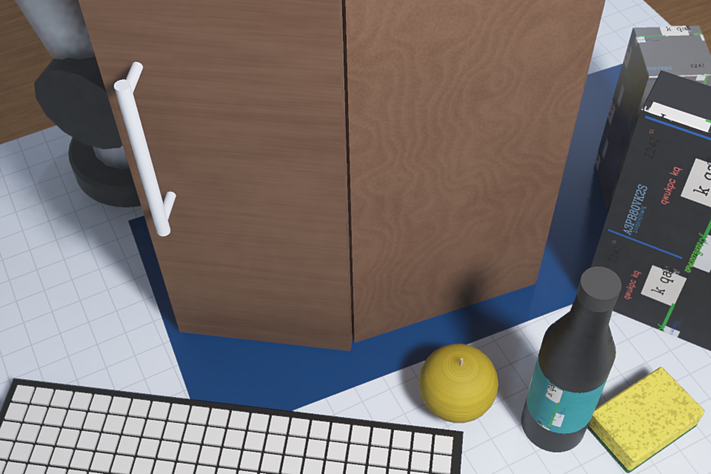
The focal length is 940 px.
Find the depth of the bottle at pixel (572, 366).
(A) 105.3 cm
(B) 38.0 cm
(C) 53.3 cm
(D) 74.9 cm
D
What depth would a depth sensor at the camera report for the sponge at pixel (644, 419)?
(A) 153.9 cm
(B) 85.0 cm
B
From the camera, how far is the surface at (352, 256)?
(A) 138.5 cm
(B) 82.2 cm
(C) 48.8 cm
B
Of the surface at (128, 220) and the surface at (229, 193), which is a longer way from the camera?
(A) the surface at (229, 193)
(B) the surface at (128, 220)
B
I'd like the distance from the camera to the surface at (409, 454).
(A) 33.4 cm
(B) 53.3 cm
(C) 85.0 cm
C
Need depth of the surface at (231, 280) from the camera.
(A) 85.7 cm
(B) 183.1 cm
A
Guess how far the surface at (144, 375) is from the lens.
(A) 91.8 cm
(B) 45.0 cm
A
